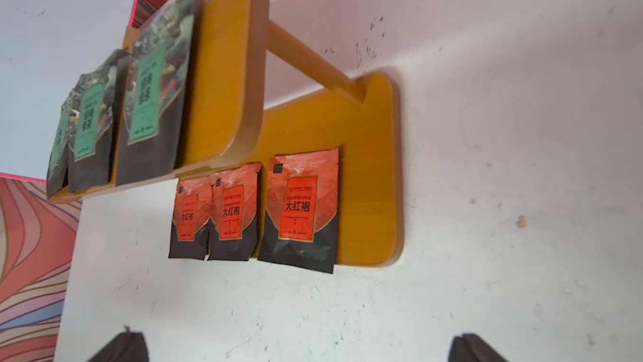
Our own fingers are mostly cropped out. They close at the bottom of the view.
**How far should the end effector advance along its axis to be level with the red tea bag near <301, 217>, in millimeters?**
~162 mm

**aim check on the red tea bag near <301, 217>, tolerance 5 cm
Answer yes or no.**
no

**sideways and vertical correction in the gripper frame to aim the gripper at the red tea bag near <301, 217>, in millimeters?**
4 mm left, 65 mm down

